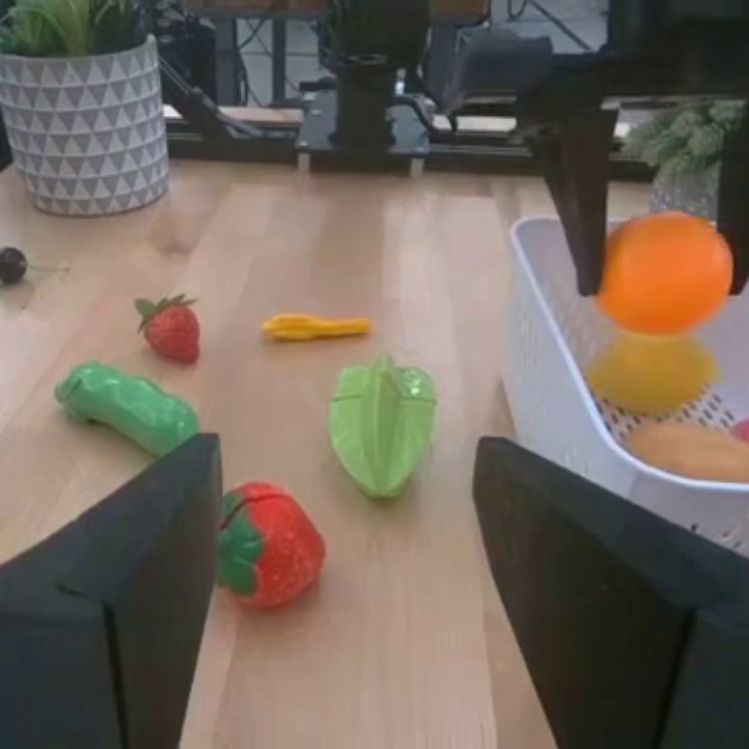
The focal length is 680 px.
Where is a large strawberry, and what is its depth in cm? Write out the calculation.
Location: (267, 544)
Edge pixels: (272, 485), (272, 606)
Apparent span = 606 − 485 = 121 px
Actual span ≈ 4.4 cm
Depth = focal length × actual span ÷ apparent span = 680 × 4.4 ÷ 121 = 24.7 cm
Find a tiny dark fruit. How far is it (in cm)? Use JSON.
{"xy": [7, 265], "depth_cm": 46.5}
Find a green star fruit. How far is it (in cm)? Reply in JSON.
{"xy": [385, 423], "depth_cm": 30.4}
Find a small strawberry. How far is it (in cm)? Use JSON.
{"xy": [169, 327], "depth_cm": 38.7}
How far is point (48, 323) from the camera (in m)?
0.432
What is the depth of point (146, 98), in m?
0.542
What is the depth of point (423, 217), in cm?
56.3
